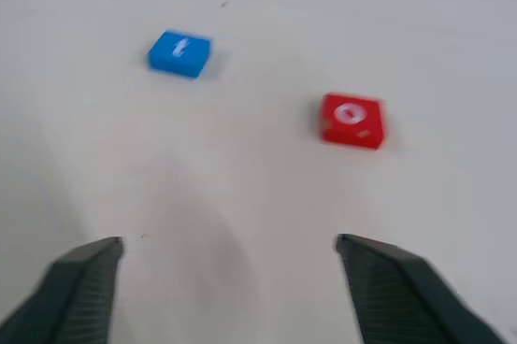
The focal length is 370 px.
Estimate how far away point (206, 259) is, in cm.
15.3
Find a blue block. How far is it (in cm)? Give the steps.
Location: (181, 54)
Edges: (152, 47), (206, 60)
Size in the image = √((206 - 152)² + (60 - 47)²) = 56 px
Real size ≈ 3.5 cm
Distance = focal length × real size / size in the image = 370 × 3.5 / 56 = 23.1 cm
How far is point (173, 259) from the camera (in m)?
0.152
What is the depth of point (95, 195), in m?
0.172
